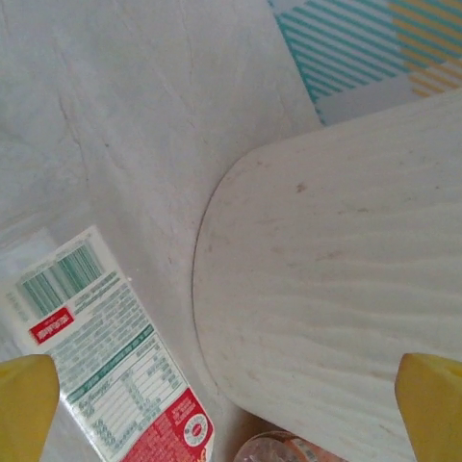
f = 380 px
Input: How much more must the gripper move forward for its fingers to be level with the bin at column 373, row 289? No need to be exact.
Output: 0.06 m
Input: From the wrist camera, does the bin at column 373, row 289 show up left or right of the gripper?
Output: right
